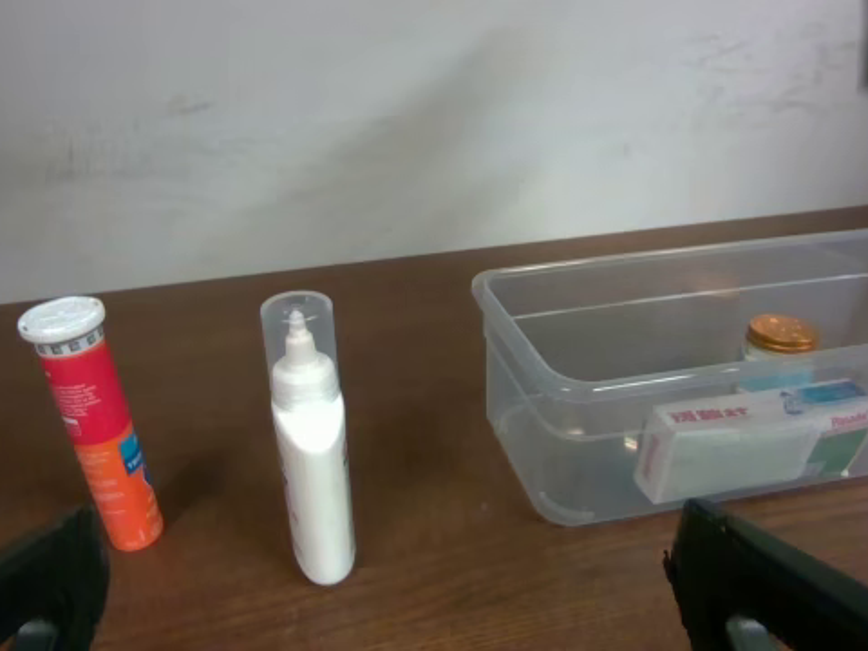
Now determine: the container at column 615, row 328 or the white bottle at column 306, row 387, which is farther from the camera?
container
Before the grasp: does the white bottle at column 306, row 387 fit within a 0.038 metres grip aperture?
yes
Any idea how far the white bottle at column 306, row 387 is from the container at column 615, row 328 in meters? Round it.
0.24
